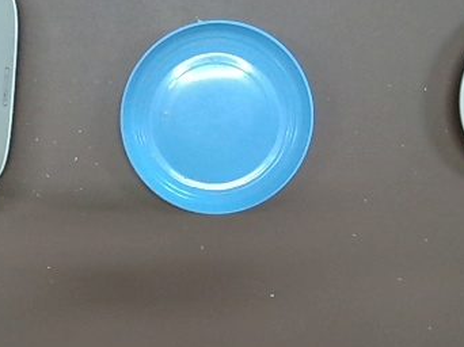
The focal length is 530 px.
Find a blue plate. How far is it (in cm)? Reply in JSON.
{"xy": [217, 98], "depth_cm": 55.3}
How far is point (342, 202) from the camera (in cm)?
58.1
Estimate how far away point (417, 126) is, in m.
0.56
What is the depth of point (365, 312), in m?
0.61
